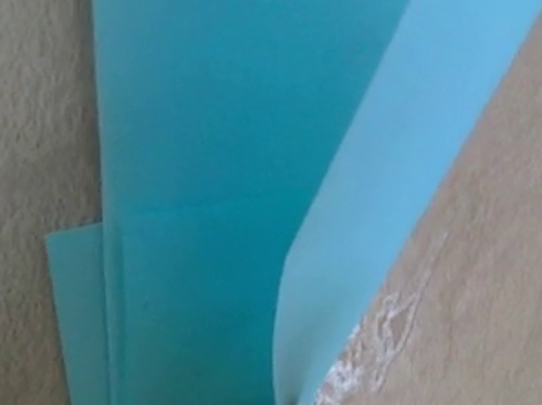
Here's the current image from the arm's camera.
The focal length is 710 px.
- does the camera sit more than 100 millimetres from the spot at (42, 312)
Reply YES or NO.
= NO
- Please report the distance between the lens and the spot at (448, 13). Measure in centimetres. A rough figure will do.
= 11
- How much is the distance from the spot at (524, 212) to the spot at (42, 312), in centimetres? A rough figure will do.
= 9
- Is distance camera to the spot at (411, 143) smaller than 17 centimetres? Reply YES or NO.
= YES
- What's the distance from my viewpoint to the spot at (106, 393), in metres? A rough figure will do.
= 0.08
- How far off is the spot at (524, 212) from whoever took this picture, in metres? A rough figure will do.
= 0.13
